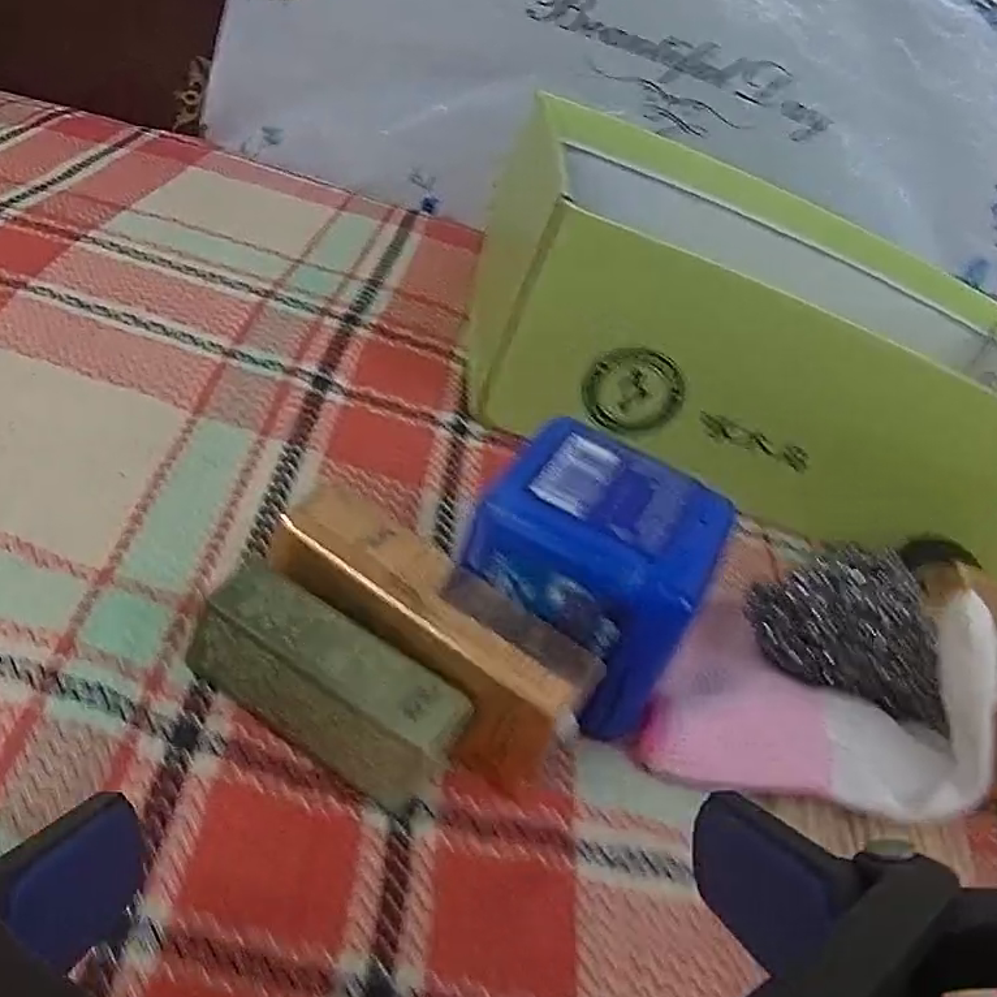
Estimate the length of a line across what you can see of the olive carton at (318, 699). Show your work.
True size ~ 3.0 cm
Edges: (290, 742), (365, 630)
Size in the image = sqrt((365 - 290)**2 + (742 - 630)**2) = 135 px
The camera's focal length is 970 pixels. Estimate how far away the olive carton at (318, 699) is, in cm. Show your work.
Distance = focal length * true size / size in the image = 970 * 3.0 / 135 = 21.6 cm
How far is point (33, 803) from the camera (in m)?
0.17
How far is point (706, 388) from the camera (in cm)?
31.8
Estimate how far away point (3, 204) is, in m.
0.36
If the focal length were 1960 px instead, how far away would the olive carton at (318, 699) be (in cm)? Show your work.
Distance = focal length * true size / size in the image = 1960 * 3.0 / 135 = 43.6 cm
